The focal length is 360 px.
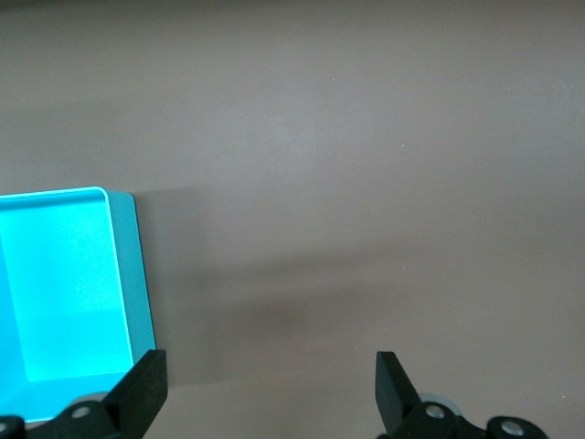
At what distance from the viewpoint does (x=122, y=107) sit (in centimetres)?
52.0

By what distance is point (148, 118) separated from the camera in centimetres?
52.3

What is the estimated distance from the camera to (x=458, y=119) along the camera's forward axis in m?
0.53

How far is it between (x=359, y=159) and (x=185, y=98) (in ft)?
0.90

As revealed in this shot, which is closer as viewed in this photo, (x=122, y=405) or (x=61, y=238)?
(x=122, y=405)

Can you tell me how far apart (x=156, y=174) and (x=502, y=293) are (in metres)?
0.57

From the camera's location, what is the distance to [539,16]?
20.25 inches

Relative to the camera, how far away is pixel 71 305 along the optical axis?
55.3cm

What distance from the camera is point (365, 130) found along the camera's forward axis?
20.88 inches

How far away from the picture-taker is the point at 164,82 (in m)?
0.52

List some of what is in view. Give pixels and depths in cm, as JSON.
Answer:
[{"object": "teal bin", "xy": [64, 293], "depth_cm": 55.0}]

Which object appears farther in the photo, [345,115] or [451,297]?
[451,297]

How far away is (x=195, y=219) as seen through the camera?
1.780 ft

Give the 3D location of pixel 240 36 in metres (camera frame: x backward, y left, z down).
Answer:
(-0.510, 0.079, -0.271)

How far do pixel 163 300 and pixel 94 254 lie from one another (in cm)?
12.6

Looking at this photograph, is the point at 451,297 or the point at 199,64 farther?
the point at 451,297

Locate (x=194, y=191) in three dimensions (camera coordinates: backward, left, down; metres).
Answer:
(-0.537, 0.153, -0.048)

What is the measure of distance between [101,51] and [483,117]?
575mm
